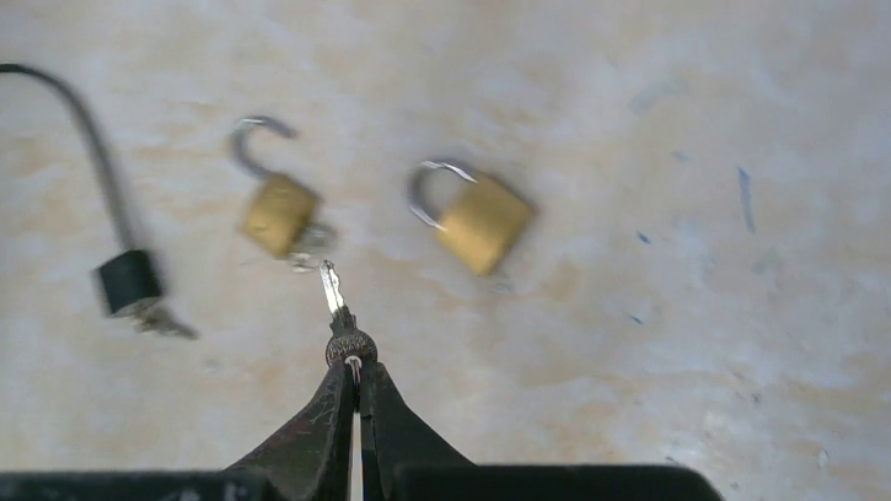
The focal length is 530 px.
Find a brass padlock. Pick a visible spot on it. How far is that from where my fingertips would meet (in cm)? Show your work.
Where the fingertips would meet: pixel (362, 372), depth ≈ 14.9 cm
Brass padlock: pixel (482, 221), depth ≈ 23.4 cm
Forward = object depth - fingertip depth = 23.4 - 14.9 = 8.5 cm
Right of the fingertips ≈ 5.1 cm
Down from the fingertips ≈ -5.4 cm
Total distance = sqrt(forward^2 + right^2 + down^2) = sqrt(8.5^2 + 5.1^2 + (-5.4)^2) = 11.3 cm
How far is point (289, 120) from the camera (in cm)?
28.2
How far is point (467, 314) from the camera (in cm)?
25.1
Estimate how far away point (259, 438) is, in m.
0.298
